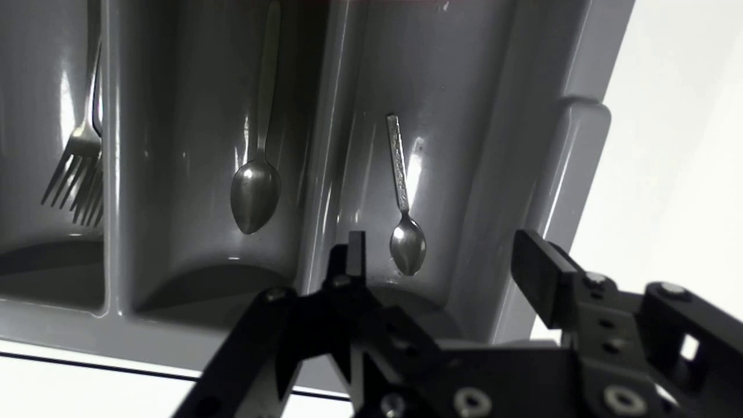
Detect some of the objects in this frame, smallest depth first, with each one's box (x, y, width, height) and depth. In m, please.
1. gray cutlery tray: [0, 0, 633, 369]; 0.301 m
2. silver fork: [41, 38, 61, 184]; 0.305 m
3. silver spoon: [230, 0, 51, 234]; 0.310 m
4. silver fork: [70, 156, 33, 70]; 0.313 m
5. silver spoon: [387, 115, 39, 161]; 0.322 m

